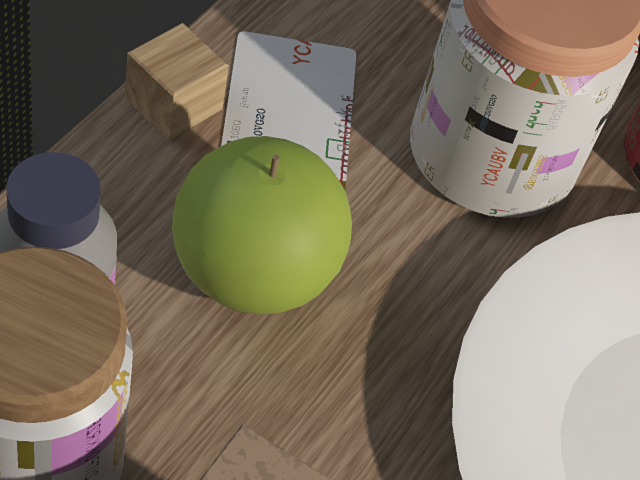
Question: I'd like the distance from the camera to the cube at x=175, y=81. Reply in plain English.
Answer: It's roughly 0.567 meters from the lens.

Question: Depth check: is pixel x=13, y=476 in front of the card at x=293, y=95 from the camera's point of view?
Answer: Yes.

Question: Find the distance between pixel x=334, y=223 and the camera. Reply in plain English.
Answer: I'd say 0.509 meters.

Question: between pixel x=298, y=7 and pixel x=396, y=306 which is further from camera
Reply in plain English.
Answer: That would be pixel x=298, y=7.

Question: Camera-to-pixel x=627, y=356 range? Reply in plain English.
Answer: About 0.553 meters from the camera.

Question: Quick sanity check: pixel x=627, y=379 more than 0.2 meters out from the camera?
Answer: Yes.

